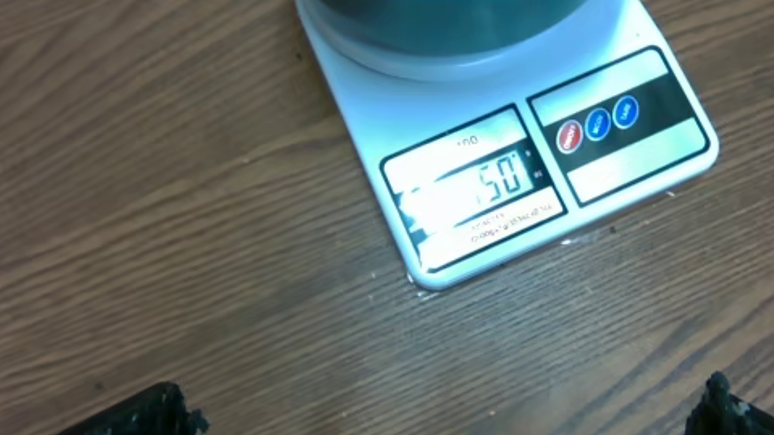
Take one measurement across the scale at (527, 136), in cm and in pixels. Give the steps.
Real span ~ 15.0 cm
Opposite edges: (354, 141), (648, 15)
Span in pixels = sqrt((648 - 354)**2 + (141 - 15)**2) = 320 px
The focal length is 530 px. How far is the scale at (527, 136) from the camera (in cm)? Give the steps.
Depth = focal length * real span / span in pixels = 530 * 15.0 / 320 = 24.8 cm
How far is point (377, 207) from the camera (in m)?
0.249
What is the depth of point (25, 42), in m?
0.283
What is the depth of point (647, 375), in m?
0.224
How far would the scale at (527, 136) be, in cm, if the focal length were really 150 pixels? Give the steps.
Depth = focal length * real span / span in pixels = 150 * 15.0 / 320 = 7.0 cm
